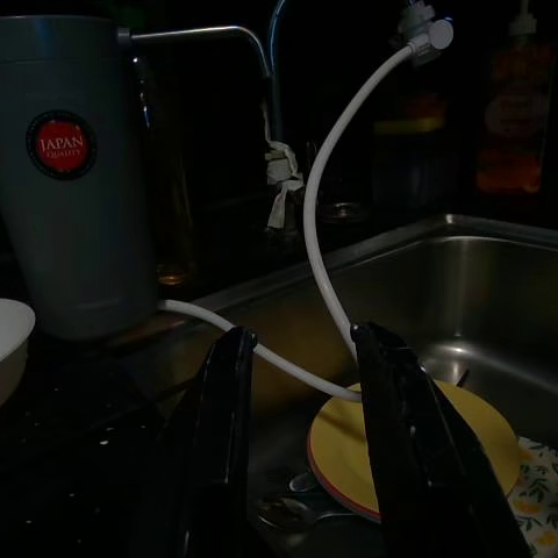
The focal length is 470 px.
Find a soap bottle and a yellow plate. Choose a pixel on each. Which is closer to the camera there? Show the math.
Soap bottle: at (512, 145), depth: about 68.9 cm
Yellow plate: at (338, 452), depth: about 53.2 cm
Comparison: 53.2 < 68.9
Closer to the camera: yellow plate
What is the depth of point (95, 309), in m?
0.40
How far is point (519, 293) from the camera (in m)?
0.63
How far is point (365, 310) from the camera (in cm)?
61.2
